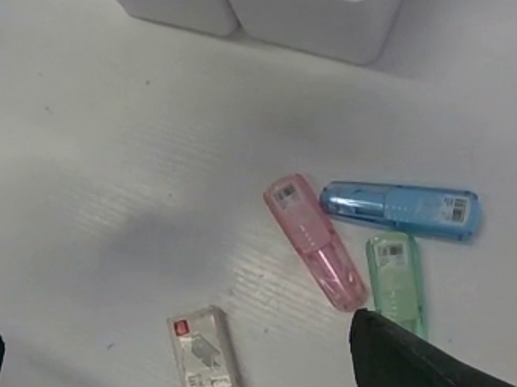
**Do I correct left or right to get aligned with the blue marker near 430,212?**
Right.

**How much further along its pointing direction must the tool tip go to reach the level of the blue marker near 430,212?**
Roughly 6 in.

